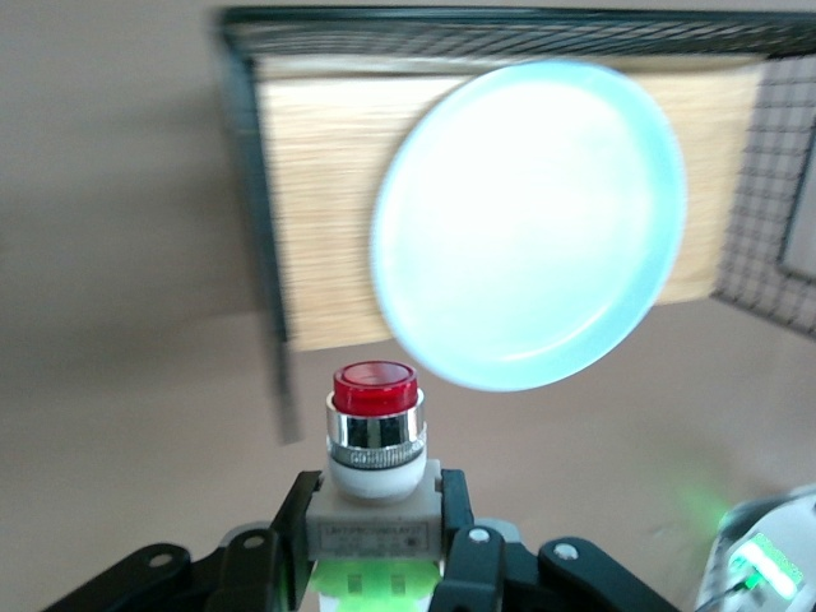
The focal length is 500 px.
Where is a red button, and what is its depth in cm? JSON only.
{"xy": [370, 388], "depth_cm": 12.7}
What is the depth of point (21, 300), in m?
0.386
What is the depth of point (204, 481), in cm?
49.1
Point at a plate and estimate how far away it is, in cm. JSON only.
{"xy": [531, 207], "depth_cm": 28.7}
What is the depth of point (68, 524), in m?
0.471
